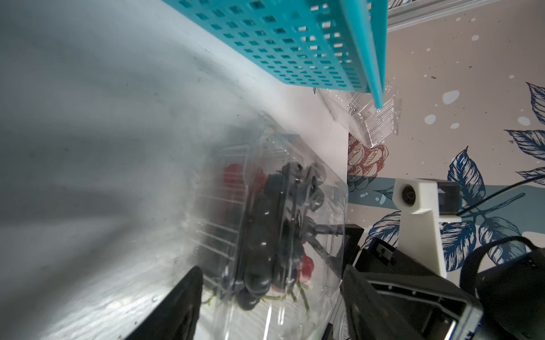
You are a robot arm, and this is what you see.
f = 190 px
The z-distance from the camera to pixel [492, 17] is 44cm.
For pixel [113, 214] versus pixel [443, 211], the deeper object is pixel [443, 211].
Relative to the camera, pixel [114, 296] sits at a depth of 10cm.
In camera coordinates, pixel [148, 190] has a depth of 11cm.
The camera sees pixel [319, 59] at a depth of 13cm.
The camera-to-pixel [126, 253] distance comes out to 10cm.
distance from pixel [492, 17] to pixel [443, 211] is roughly 57cm
